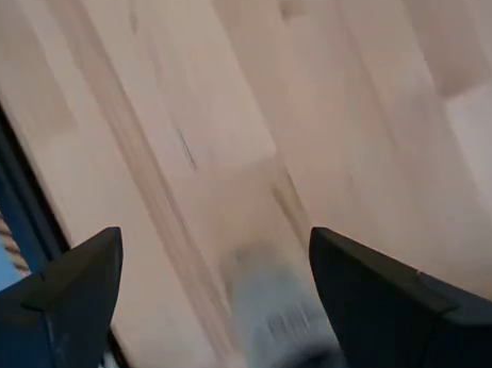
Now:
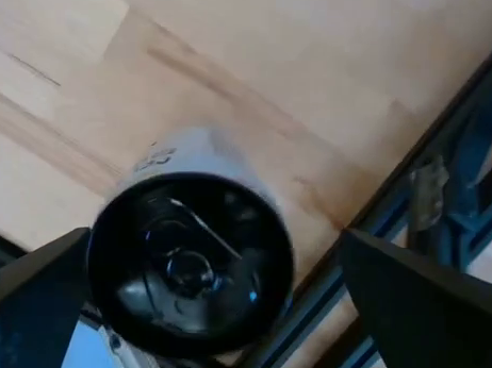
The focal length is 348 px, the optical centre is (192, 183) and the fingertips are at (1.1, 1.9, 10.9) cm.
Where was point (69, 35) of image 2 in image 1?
[225, 141]
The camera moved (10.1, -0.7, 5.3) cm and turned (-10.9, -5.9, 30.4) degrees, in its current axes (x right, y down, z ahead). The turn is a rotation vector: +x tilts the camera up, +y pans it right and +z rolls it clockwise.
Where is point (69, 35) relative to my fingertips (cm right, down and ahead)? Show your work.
Same point in image 1: (225, 141)
Lens distortion: small
Without the rotation = (225, 141) rotated by (10.9, 5.9, -30.4) degrees = (217, 52)
Parallax in x = 217 - 69 = 148 px
Pixels from centre = 217 - 192 = 25 px
Depth = (focal length × move right - pixels from centre × move ahead) / parallax = (348 × 10.1 - 25 × 5.3) / 148 = (3514.8 - 132.5) / 148 = 3382.3 / 148 = 22.9 cm
Right of the camera = (x - centre x) × depth / focal length = (69 - 192) × 22.9 / 348 = -8.1 cm
Down from the camera = (y - centre y) × depth / focal length = (35 - 183) × 22.9 / 348 = -9.7 cm
From the fingertips = (right, down, depth) - fingertips = (-8.1, -9.7, 22.9) - (1.1, 1.9, 10.9) = (-9.2, -11.6, 12.0) cm
Would closing now pinch that exact spot? no
